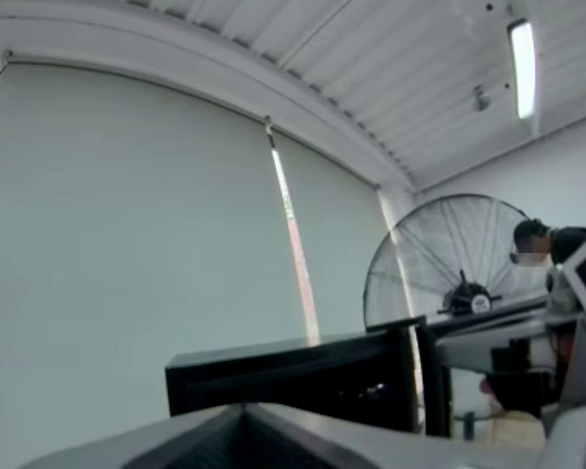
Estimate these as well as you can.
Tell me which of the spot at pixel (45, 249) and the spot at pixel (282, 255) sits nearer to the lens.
the spot at pixel (45, 249)
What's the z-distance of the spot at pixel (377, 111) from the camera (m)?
2.446 metres
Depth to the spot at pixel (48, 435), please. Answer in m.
0.280 metres
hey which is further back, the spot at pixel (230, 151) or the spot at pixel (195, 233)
the spot at pixel (230, 151)
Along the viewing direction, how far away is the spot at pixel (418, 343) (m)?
0.315 metres
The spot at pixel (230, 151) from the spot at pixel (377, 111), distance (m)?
1.820 metres
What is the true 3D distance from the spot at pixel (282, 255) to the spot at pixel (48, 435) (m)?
1.333 metres
